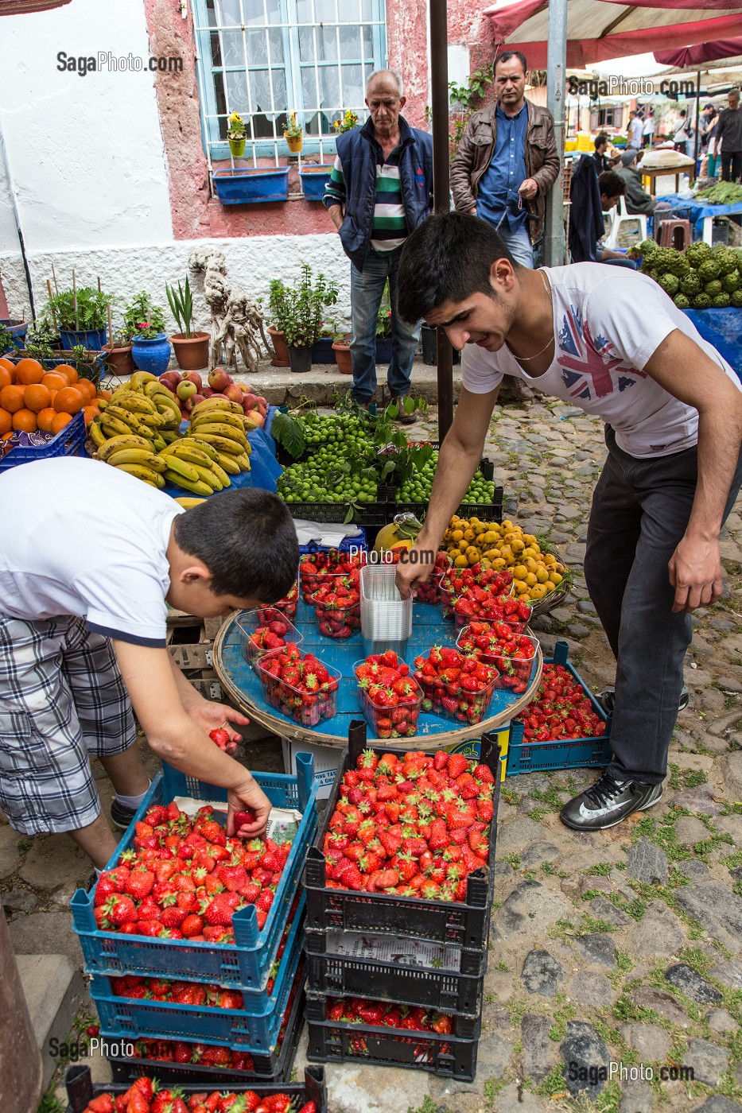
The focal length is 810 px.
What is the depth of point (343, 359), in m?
8.69
